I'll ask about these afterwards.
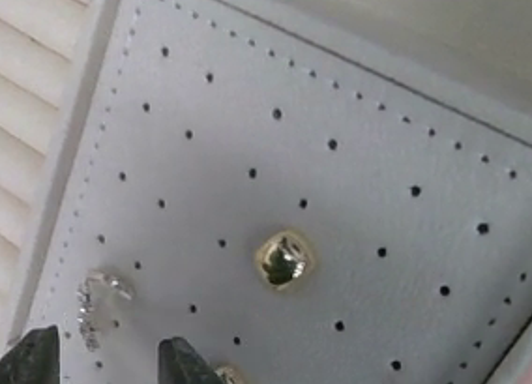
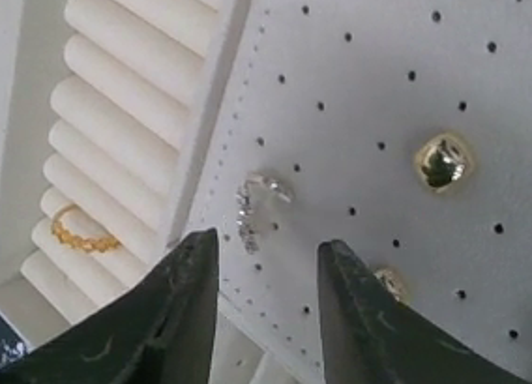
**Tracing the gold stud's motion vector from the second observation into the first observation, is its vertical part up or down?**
down

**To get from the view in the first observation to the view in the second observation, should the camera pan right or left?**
left

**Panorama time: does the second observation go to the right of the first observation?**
no

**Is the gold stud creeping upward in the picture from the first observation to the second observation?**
yes

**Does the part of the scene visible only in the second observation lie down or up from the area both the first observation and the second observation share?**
down

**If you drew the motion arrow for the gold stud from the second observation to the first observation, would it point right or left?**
left

